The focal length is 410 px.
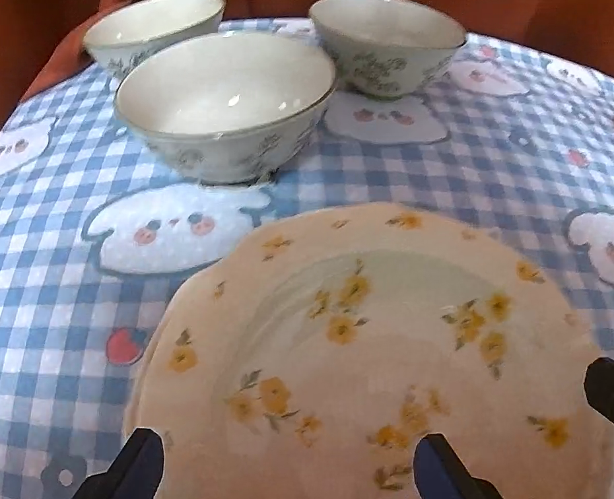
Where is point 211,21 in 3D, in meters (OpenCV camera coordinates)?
(-0.072, -0.190, 0.288)

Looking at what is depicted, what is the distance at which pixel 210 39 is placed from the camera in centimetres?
25.0

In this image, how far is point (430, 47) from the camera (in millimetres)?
316

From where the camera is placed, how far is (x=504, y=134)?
31.8cm

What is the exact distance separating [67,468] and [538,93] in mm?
523

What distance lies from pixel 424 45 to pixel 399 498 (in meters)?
0.343

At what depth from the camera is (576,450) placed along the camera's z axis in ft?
0.429

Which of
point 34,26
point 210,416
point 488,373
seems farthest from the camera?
point 34,26

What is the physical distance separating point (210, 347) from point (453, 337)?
0.111m

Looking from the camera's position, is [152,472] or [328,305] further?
[328,305]

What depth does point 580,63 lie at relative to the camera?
1.462ft

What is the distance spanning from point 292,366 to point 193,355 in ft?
0.144

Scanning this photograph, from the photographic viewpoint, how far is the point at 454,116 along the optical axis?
32.4 centimetres

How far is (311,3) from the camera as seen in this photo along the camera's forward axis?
0.422m

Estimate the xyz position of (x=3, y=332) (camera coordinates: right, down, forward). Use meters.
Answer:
(-0.185, 0.042, 0.195)

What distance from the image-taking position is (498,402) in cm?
16.3

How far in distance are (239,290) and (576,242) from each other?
0.240 metres

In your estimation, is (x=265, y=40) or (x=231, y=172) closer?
(x=231, y=172)

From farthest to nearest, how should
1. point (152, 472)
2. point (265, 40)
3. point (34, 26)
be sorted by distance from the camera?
point (34, 26)
point (265, 40)
point (152, 472)

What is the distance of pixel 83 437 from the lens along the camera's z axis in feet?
0.535

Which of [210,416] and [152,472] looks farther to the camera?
[210,416]

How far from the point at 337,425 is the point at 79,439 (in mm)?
128

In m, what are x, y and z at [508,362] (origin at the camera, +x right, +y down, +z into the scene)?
(0.096, 0.049, 0.169)
